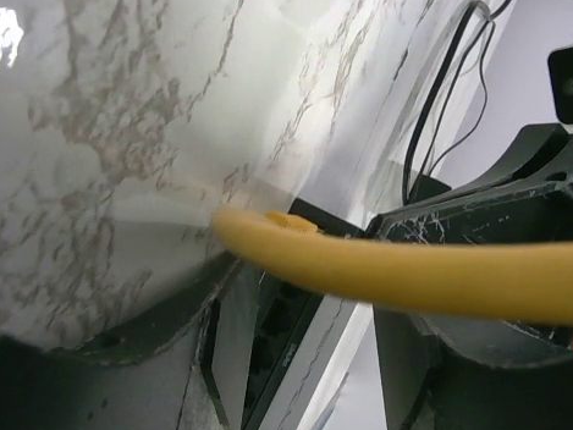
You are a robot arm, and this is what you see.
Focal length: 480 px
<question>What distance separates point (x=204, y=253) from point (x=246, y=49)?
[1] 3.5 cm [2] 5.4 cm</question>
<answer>[2]</answer>
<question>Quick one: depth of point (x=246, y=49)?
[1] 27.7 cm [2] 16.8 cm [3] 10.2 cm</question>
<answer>[3]</answer>
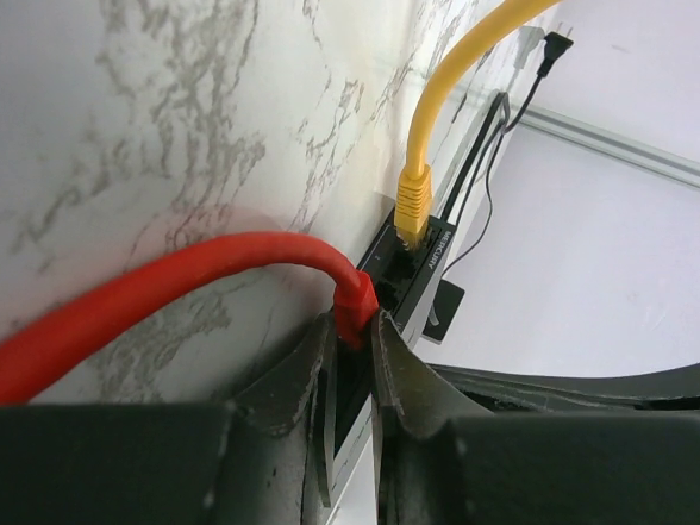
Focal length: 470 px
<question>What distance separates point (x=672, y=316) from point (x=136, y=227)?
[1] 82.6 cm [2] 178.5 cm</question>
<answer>[1]</answer>
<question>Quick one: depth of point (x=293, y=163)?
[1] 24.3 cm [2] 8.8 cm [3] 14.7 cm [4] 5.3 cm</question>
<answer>[2]</answer>
